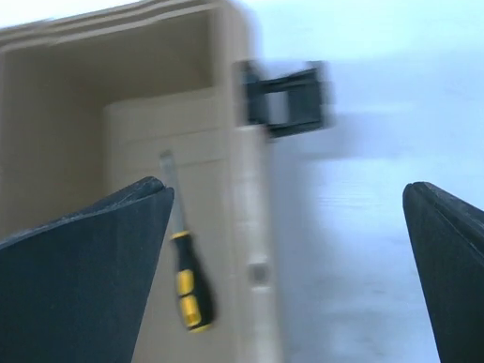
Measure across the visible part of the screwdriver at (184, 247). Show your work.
Actual size ≈ 19.6 cm
Edge pixels: (165, 151), (201, 330)
Apparent size = sqrt((201 - 165)^2 + (330 - 151)^2) = 183 px
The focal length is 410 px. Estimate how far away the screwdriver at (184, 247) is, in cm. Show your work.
Depth = focal length * actual size / apparent size = 410 * 19.6 / 183 = 43.9 cm
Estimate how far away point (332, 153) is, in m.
0.449
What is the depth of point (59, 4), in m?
0.546
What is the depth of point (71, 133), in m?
0.431
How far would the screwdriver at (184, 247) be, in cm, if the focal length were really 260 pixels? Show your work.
Depth = focal length * actual size / apparent size = 260 * 19.6 / 183 = 27.8 cm
